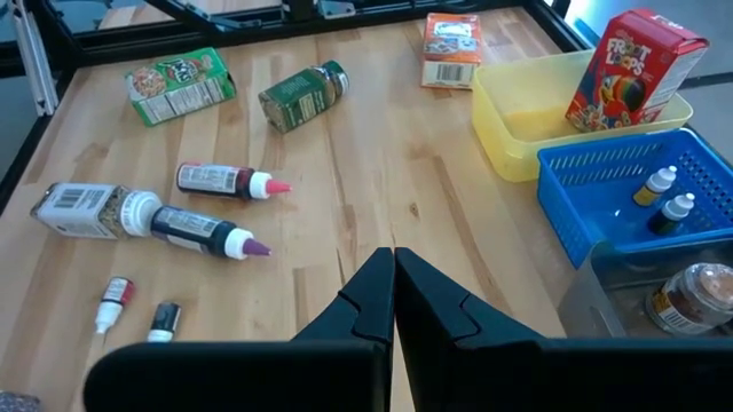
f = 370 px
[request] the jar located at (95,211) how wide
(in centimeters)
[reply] 5
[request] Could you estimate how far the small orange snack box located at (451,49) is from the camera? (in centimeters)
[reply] 47
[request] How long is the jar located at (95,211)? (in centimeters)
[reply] 12
